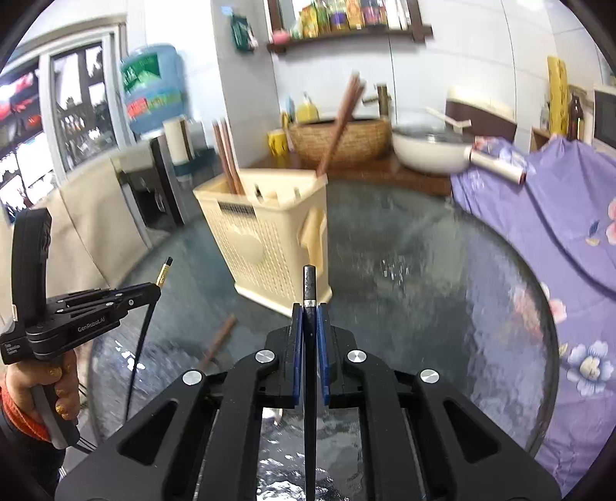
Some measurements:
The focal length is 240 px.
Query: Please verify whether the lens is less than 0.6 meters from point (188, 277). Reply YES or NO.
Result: YES
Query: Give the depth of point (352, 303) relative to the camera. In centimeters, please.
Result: 29.3 centimeters
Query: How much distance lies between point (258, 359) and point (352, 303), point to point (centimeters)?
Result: 23.8 centimeters
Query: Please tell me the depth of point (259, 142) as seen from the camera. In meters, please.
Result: 1.011 meters
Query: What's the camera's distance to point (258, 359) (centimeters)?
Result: 6.9 centimeters
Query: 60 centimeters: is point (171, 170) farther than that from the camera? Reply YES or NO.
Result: YES
